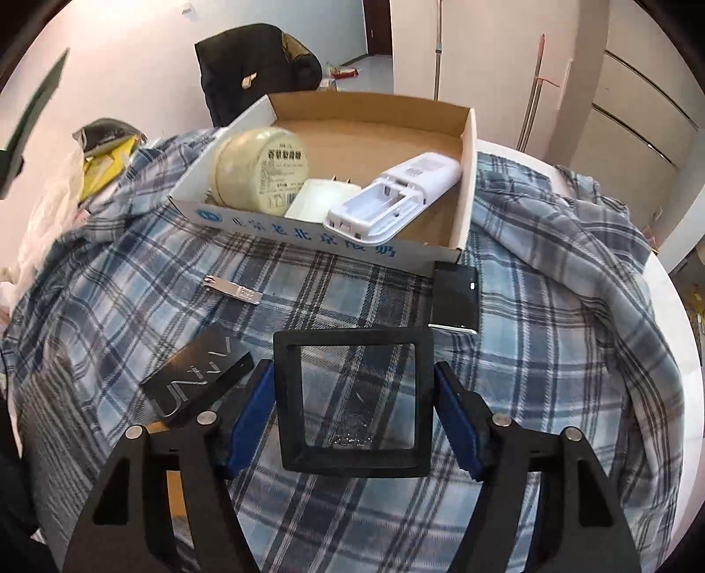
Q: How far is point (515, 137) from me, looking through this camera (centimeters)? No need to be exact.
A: From where the picture was taken, point (515, 137) is about 110 cm away.
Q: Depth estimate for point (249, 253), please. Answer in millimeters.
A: Point (249, 253) is at a depth of 198 mm.
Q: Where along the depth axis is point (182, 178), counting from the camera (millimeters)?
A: The distance from the camera to point (182, 178) is 196 mm.
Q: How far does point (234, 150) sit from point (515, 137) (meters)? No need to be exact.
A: Between point (515, 137) and point (234, 150), the distance is 1.57 m.
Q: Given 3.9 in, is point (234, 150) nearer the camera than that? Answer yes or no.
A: No
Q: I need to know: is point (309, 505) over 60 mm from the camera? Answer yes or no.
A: Yes
